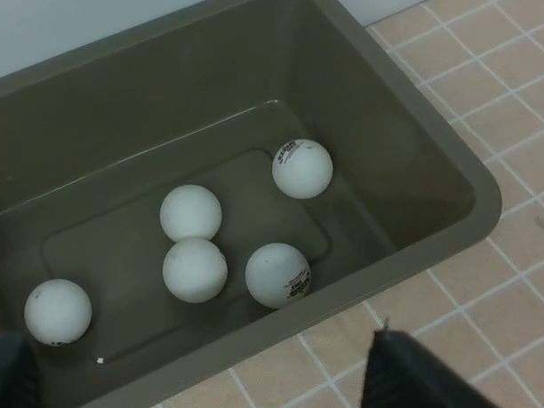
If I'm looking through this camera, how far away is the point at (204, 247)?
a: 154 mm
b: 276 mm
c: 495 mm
c: 495 mm
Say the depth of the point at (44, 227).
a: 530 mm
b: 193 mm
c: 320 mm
a: 530 mm
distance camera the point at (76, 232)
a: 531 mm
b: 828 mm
a: 531 mm
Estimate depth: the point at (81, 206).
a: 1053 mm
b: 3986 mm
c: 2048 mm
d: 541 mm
d: 541 mm
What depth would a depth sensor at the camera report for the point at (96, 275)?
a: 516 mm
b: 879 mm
a: 516 mm
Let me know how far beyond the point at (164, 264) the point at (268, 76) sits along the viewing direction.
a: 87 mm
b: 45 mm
a: 87 mm
